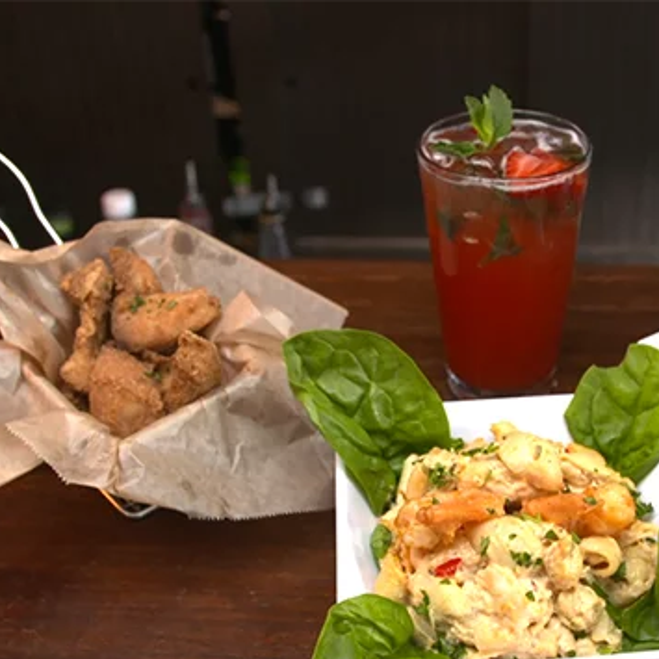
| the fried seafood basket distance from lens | 88 centimetres |
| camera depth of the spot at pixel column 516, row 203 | 87 centimetres |
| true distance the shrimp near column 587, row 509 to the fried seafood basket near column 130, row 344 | 30 centimetres |
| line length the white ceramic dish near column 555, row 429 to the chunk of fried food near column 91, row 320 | 28 centimetres |
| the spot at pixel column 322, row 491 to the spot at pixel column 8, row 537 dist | 18 centimetres |
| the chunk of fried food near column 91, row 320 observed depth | 88 centimetres |
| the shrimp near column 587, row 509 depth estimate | 75 centimetres |
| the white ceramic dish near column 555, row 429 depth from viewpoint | 84 centimetres |
